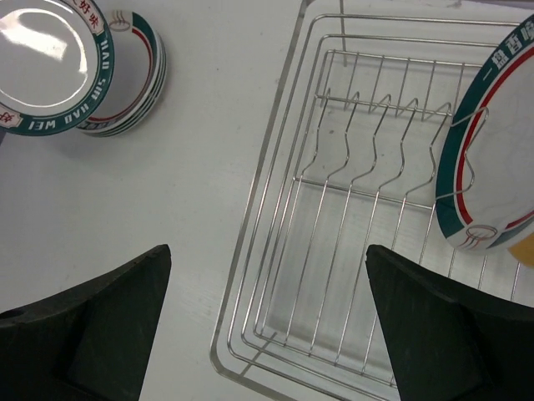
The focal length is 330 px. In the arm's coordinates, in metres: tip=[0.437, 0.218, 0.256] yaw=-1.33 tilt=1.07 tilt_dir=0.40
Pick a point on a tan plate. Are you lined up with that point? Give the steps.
Tan plate: at (521, 251)
Going straight down, the gripper lands at: (330, 263)
Gap right in the image ≈ 0.167 m
Gap up in the image ≈ 0.005 m
Image right, in the arm's axes = (cos(yaw), sin(yaw)) = (cos(-1.33), sin(-1.33)) = (0.238, -0.971)
Image up, in the arm's axes = (-sin(yaw), cos(yaw)) = (0.971, 0.238)
Move = gap right · image right + gap up · image up = 0.167 · (0.238, -0.971) + 0.005 · (0.971, 0.238) = (0.045, -0.161) m
New position = tip + move = (0.437, 0.218) + (0.045, -0.161) = (0.482, 0.057) m
Length of the move = √(0.045² + (-0.161)²) = 0.167 m
Lined up (within 0.02 m)? 0.167 ≥ 0.02, so no
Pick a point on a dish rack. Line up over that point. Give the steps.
Dish rack: at (345, 175)
Going straight down, the gripper lands at: (330, 263)
Gap right in the image ≈ 0.024 m
Gap up in the image ≈ 0.105 m
Image right, in the arm's axes = (cos(yaw), sin(yaw)) = (cos(-1.33), sin(-1.33)) = (0.238, -0.971)
Image up, in the arm's axes = (-sin(yaw), cos(yaw)) = (0.971, 0.238)
Move = gap right · image right + gap up · image up = 0.024 · (0.238, -0.971) + 0.105 · (0.971, 0.238) = (0.108, 0.002) m
New position = tip + move = (0.437, 0.218) + (0.108, 0.002) = (0.545, 0.220) m
Length of the move = √(0.108² + 0.002²) = 0.108 m
Lined up before moving (within 0.02 m)? 0.108 ≥ 0.02, so no
